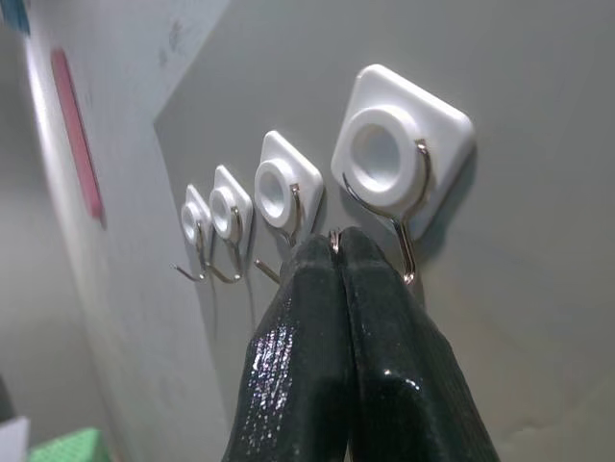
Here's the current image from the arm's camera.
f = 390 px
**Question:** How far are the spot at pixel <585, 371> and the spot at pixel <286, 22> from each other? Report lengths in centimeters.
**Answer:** 14.2 cm

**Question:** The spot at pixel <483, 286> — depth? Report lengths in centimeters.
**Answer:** 10.2 cm

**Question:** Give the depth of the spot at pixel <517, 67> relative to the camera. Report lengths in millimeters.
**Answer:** 85 mm

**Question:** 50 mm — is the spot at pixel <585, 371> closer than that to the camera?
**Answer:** nope

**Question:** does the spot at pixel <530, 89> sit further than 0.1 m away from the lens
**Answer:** nope

